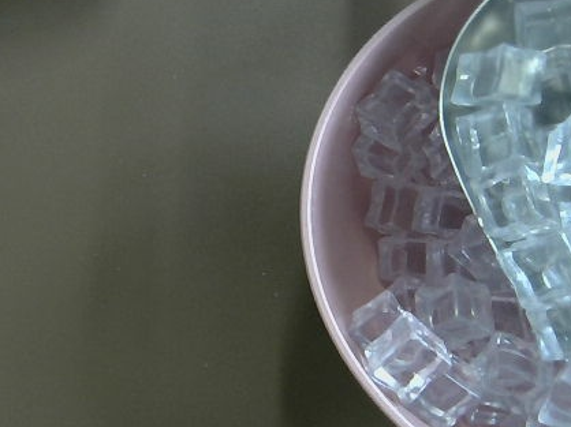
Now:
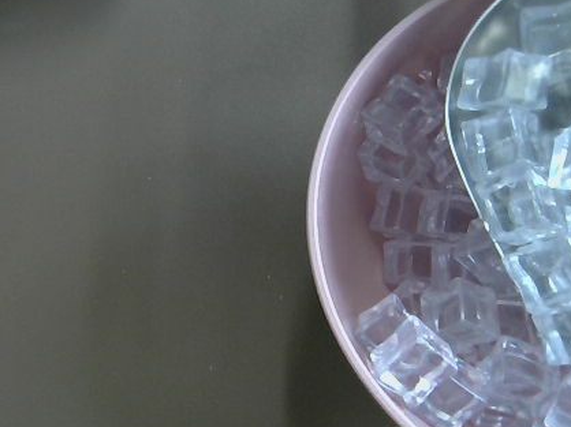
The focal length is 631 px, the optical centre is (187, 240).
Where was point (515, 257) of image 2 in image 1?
[509, 253]
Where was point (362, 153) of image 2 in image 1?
[357, 149]
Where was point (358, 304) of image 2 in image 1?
[352, 301]
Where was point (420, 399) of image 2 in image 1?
[413, 395]
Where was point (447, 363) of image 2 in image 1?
[441, 359]
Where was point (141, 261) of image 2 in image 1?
[136, 258]
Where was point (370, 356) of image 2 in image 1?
[364, 353]
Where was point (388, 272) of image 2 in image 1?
[383, 268]
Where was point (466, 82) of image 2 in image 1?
[461, 77]
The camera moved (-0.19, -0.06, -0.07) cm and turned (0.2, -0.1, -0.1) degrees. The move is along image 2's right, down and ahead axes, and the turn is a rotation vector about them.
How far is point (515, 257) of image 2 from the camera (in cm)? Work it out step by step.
Same point in image 1: (509, 253)
Lens distortion: small
Without the rotation = (509, 253) rotated by (-0.2, 0.1, 0.1) degrees = (510, 256)
Shift in x = 510 - 515 = -5 px, too small to triangulate
Estimated depth ~ 22.7 cm
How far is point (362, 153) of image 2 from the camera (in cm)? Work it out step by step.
Same point in image 1: (357, 149)
Lens distortion: small
Without the rotation = (357, 149) rotated by (-0.2, 0.1, 0.1) degrees = (358, 152)
Shift in x = 358 - 362 = -4 px, too small to triangulate
Estimated depth ~ 27.4 cm
